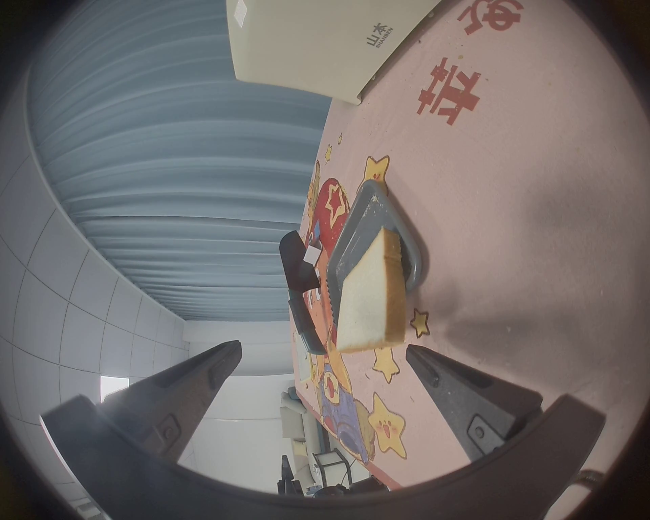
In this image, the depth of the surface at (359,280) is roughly 0.144 m.
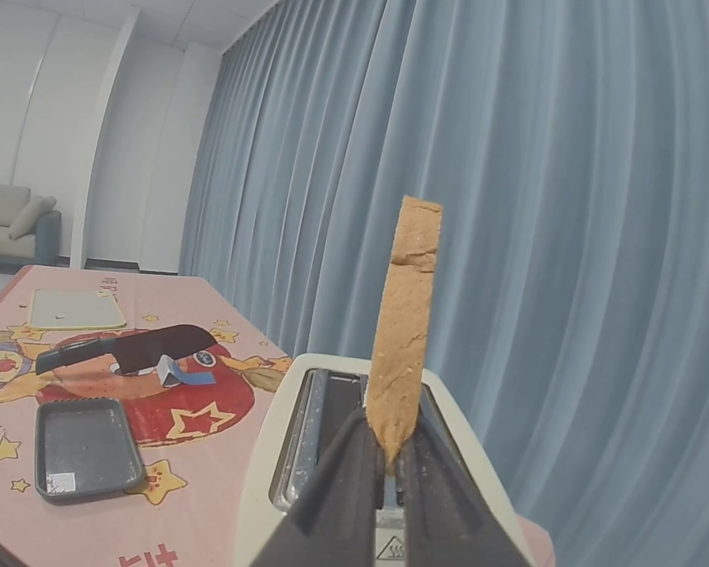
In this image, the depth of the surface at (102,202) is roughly 3.187 m.
